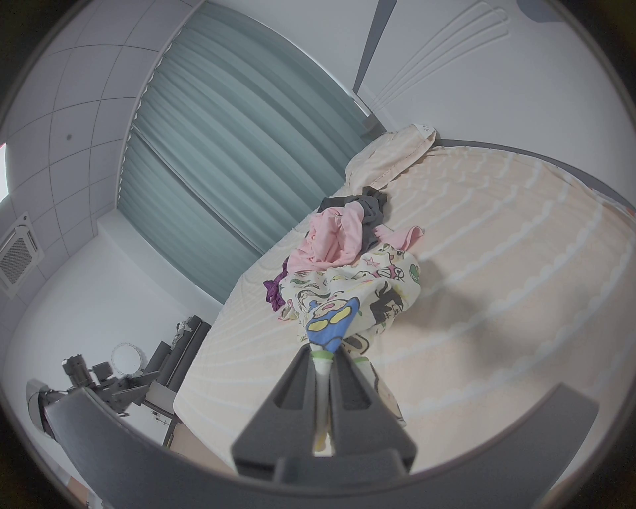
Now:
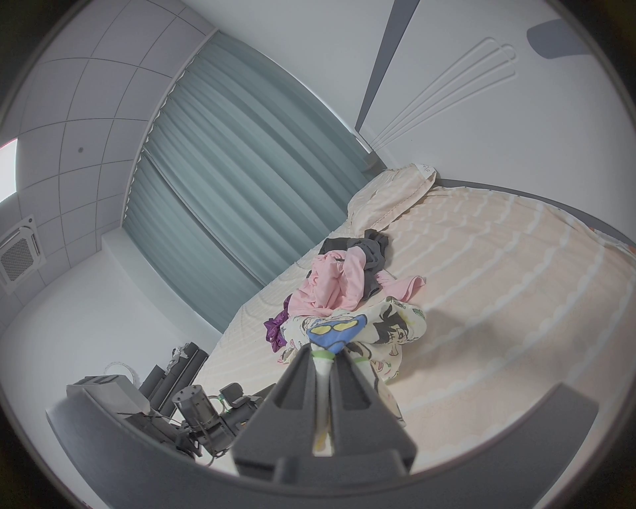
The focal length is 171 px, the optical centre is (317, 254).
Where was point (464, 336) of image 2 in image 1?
[464, 280]
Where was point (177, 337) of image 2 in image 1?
[180, 312]
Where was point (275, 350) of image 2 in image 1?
[275, 309]
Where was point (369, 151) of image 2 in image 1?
[367, 114]
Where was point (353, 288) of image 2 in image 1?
[352, 241]
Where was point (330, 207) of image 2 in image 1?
[329, 173]
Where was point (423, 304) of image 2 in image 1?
[421, 252]
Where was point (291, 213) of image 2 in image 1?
[287, 179]
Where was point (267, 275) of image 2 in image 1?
[265, 243]
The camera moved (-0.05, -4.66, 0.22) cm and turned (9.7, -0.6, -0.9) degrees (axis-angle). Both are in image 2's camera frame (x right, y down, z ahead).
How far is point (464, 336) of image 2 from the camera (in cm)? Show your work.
Same point in image 1: (464, 280)
Lens distortion: too large to triangulate
Estimated depth ≈ 19.0 cm
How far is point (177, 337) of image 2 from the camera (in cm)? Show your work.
Same point in image 1: (180, 312)
Lens distortion: too large to triangulate
Estimated depth ≈ 218.6 cm
